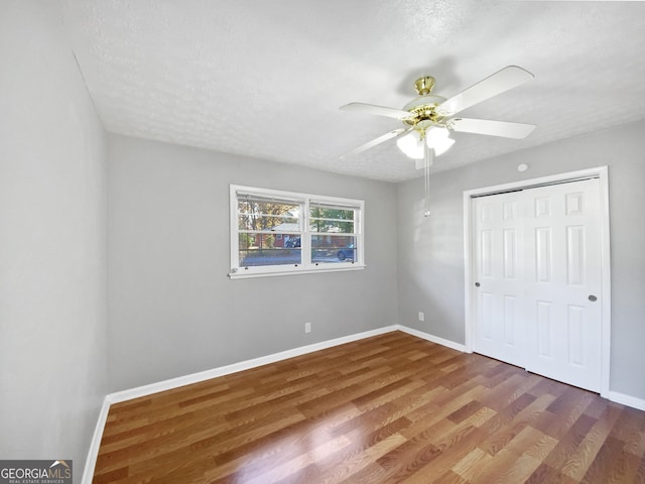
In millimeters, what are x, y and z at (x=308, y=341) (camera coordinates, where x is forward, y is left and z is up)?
(3527, 179, -1306)

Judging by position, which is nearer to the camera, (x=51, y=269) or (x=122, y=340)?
(x=51, y=269)

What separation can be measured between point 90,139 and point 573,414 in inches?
166

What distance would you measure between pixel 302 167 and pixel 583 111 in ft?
8.81

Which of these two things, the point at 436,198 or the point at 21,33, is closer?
the point at 21,33

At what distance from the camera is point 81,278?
5.13ft

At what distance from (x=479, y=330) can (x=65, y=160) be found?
4.18 m

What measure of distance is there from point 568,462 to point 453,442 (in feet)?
2.24

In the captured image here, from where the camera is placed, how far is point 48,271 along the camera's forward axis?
3.52 feet

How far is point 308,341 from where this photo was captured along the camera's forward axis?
11.6ft

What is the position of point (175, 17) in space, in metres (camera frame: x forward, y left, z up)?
(1.21, 0.66, 1.02)

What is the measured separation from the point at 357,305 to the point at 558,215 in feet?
8.45

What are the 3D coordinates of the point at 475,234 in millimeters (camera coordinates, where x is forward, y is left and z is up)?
(3475, -1979, 98)

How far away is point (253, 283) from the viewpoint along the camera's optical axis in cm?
313

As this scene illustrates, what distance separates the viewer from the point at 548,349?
286cm

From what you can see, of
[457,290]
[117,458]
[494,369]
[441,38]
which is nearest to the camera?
[441,38]

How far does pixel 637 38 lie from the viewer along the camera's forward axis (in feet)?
4.41

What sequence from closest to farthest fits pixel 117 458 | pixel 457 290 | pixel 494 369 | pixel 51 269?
pixel 51 269 → pixel 117 458 → pixel 494 369 → pixel 457 290

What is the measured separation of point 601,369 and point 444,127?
2754 millimetres

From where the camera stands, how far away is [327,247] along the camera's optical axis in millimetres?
3777

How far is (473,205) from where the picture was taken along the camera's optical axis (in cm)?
349

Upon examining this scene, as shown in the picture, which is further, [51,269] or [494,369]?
[494,369]

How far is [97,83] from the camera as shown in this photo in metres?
1.69
